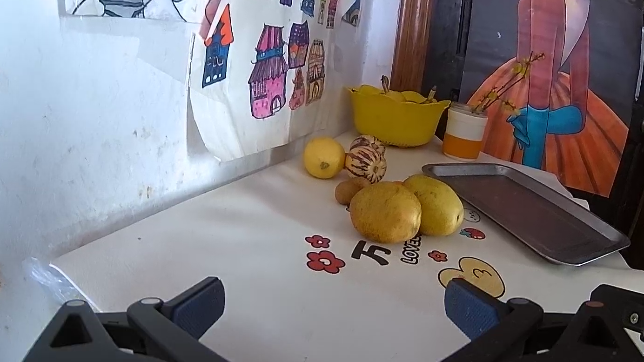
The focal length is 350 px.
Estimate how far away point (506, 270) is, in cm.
28.8
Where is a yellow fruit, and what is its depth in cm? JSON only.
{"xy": [441, 204], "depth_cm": 31.1}
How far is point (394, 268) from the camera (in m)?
0.276
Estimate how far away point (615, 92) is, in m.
0.771
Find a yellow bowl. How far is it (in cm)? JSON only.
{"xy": [400, 118], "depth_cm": 61.4}
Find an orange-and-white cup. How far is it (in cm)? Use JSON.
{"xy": [465, 129], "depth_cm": 62.5}
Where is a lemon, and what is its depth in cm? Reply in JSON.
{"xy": [322, 154], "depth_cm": 42.8}
